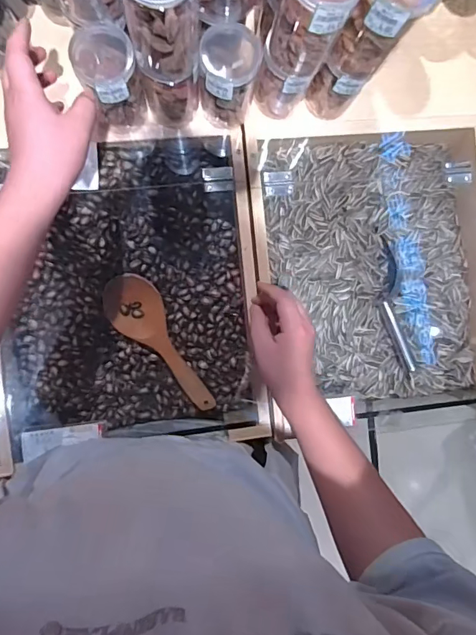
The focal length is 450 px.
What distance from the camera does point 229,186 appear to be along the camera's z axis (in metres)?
0.58

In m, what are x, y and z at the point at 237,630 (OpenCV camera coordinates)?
(0.000, 0.177, 0.264)

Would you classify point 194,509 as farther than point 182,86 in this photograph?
No

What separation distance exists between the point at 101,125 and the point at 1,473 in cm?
45.3

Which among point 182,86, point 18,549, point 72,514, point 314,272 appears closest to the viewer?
point 18,549

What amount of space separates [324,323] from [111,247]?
1.019ft

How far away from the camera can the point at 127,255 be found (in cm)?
61.3

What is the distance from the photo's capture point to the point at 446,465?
166.0cm

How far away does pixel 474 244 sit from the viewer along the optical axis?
640mm

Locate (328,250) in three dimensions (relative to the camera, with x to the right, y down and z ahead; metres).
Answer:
(0.128, -0.096, 0.631)

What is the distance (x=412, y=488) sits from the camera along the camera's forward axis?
1609 millimetres

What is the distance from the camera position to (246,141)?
0.58 metres

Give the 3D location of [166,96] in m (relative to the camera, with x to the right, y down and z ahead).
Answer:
(-0.081, -0.253, 0.508)

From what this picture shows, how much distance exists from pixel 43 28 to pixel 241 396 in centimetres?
56.2

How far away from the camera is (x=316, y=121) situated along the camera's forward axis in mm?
594

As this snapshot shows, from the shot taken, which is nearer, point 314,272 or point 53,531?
point 53,531

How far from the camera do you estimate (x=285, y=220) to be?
628mm

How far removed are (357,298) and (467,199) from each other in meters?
0.22

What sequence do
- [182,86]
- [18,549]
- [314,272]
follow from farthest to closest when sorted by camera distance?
[314,272] > [182,86] > [18,549]

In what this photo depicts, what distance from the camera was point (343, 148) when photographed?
62.8cm

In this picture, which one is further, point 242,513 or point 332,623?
point 242,513

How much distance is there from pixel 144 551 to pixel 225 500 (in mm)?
100

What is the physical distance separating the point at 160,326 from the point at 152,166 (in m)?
0.22
